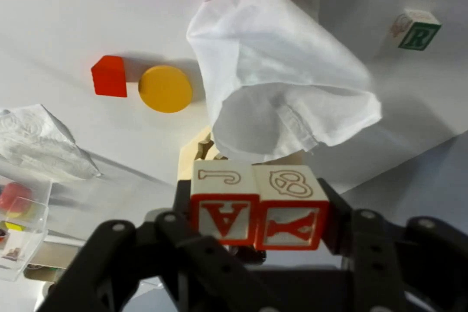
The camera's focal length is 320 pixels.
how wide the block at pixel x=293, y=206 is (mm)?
about 30 millimeters
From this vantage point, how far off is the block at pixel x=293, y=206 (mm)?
about 139 millimeters
